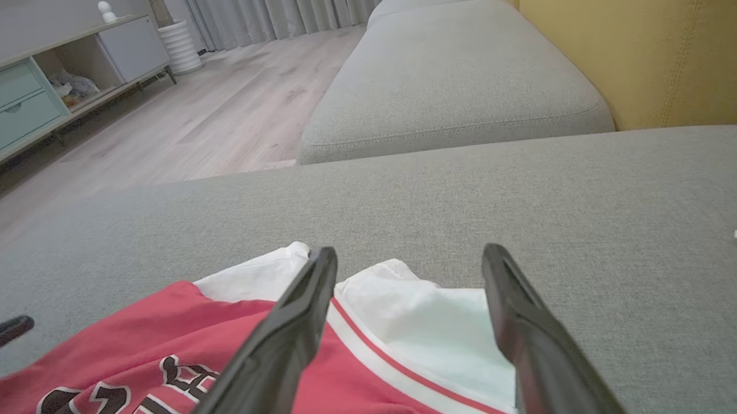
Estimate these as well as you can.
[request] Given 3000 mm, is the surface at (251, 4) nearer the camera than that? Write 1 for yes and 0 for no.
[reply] 0
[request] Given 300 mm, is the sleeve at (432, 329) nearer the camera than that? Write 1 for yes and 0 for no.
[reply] 1
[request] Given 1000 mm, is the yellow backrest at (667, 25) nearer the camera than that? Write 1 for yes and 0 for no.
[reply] 1
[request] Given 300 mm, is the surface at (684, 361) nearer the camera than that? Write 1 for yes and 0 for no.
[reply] 1
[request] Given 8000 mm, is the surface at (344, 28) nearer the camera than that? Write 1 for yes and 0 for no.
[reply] 1
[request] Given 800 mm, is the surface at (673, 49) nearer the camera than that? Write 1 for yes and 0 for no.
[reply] 1
